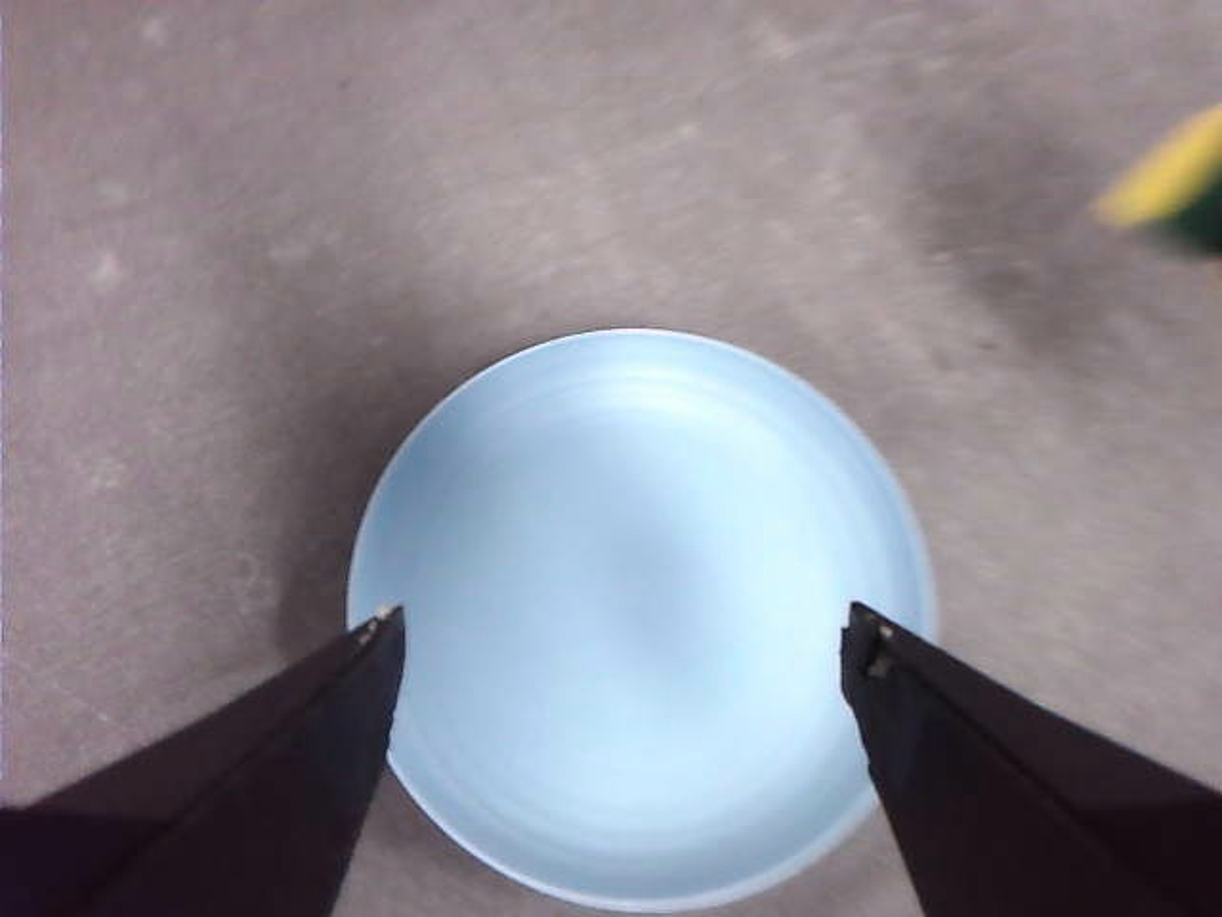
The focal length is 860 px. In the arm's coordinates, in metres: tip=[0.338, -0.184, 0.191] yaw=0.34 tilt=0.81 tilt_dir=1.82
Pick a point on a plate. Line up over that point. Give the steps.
Plate: pixel (625, 535)
Where the gripper would land: (578, 770)
Offset right in the image ≈ 0.016 m
Offset up in the image ≈ 0.082 m
Image right, in the arm's axes = (cos(yaw), sin(yaw)) = (cos(0.34), sin(0.34)) = (0.943, 0.333)
Image up, in the arm's axes = (-sin(yaw), cos(yaw)) = (-0.333, 0.943)
Move = offset right × image right + offset up × image up = 0.016 × (0.943, 0.333) + 0.082 × (-0.333, 0.943) = (-0.012, 0.083) m
Goal = tip + move = (0.338, -0.184) + (-0.012, 0.083) = (0.326, -0.101) m
Distance to move = √((-0.012)² + 0.083²) = 0.084 m
Lined up already (within 0.02 m)? 0.084 ≥ 0.02, so no
